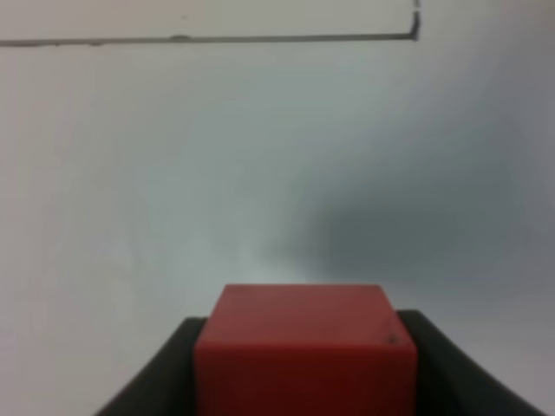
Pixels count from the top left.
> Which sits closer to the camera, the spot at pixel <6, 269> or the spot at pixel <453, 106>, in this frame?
the spot at pixel <453, 106>
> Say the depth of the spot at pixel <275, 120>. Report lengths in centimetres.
21.5 centimeters
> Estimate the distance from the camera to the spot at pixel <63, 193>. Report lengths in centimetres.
23.5 centimeters
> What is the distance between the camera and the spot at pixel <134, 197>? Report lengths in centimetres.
22.9 centimeters
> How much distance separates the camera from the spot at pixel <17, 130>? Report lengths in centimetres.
23.7 centimeters
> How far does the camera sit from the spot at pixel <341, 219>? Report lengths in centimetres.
21.2 centimeters
